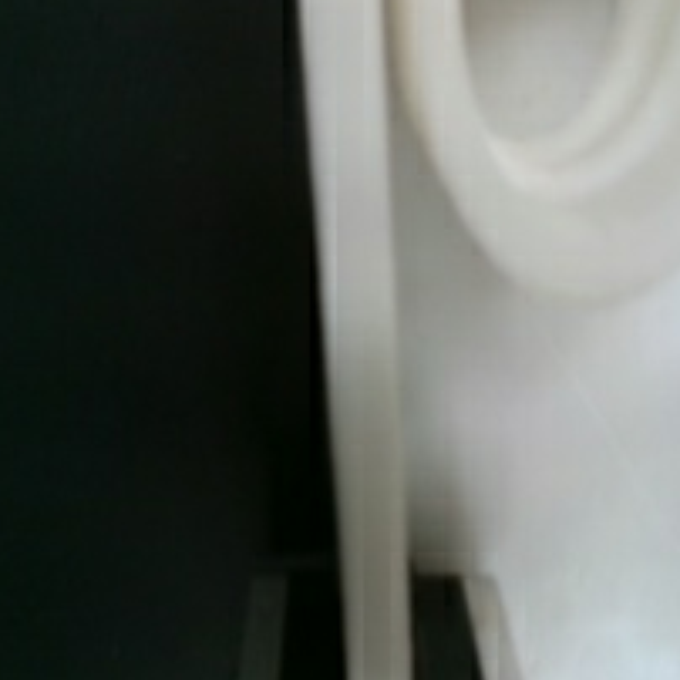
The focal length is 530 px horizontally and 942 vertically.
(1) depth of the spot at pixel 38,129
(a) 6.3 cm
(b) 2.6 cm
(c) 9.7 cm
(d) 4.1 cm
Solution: a
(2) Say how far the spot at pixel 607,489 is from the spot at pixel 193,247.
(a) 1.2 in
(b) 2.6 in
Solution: b
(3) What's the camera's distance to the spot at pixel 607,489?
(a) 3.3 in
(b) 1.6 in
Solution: a
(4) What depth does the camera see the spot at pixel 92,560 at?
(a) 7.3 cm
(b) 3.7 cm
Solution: a
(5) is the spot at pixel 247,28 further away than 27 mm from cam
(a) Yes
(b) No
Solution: a
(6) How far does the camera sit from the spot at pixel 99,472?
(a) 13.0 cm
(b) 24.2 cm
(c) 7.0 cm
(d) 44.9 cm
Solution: c
